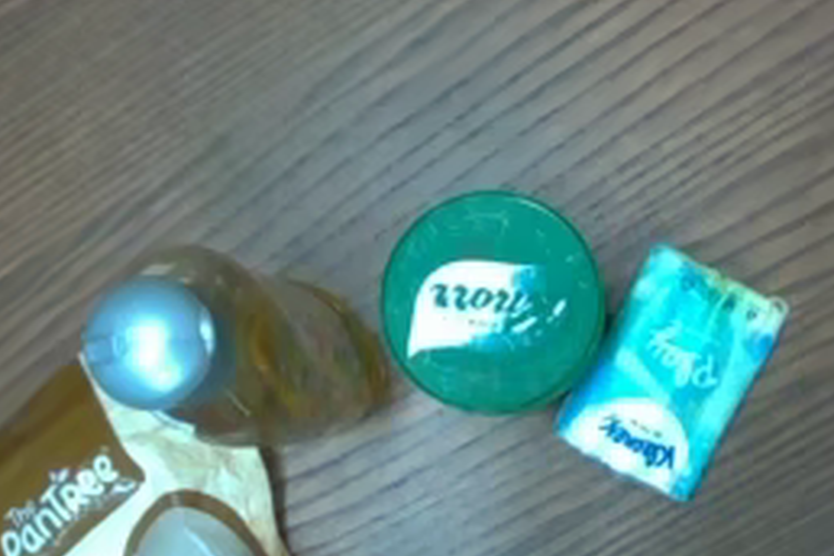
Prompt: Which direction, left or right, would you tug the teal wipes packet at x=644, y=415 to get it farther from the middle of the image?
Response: right

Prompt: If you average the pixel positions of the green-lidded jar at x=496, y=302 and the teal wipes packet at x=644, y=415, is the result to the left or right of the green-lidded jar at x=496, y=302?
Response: right

